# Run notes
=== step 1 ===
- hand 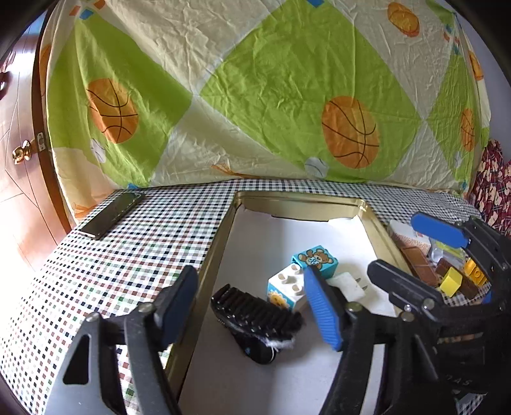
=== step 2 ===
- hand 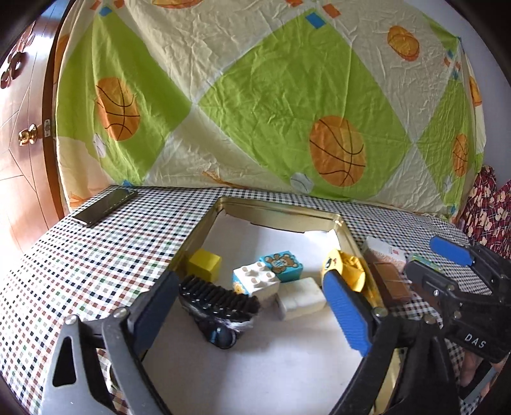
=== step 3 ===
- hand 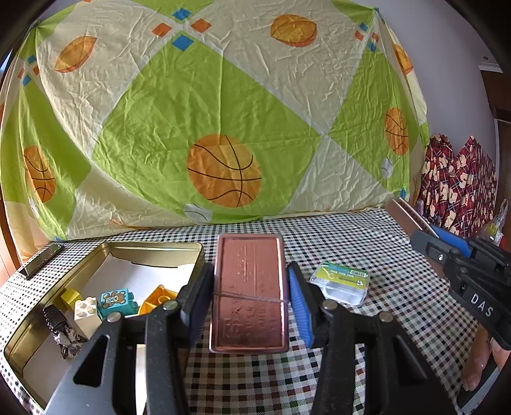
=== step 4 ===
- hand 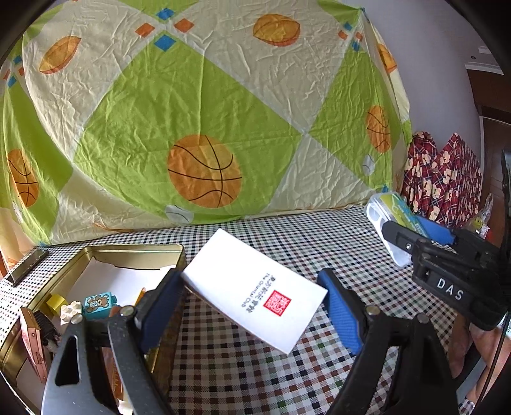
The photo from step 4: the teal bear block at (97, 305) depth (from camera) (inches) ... 6.0
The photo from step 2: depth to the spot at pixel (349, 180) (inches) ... 16.2
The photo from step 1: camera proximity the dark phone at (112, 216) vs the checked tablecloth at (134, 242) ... checked tablecloth
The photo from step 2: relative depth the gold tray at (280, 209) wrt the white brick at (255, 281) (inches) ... 5.5
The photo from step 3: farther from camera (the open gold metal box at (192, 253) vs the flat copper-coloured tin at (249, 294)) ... open gold metal box
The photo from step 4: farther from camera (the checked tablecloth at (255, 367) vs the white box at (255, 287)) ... checked tablecloth
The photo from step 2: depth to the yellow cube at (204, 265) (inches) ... 7.4
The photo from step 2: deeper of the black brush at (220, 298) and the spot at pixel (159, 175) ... spot at pixel (159, 175)
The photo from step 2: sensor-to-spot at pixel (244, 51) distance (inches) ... 10.8
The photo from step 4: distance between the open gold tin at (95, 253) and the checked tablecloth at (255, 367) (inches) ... 11.9
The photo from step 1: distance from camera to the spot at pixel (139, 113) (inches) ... 12.2
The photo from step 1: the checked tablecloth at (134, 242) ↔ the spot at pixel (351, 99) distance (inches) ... 18.4
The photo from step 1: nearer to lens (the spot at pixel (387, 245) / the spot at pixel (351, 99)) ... spot at pixel (387, 245)
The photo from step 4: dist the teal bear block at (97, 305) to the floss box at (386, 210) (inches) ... 12.4
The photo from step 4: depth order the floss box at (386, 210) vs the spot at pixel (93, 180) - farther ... spot at pixel (93, 180)
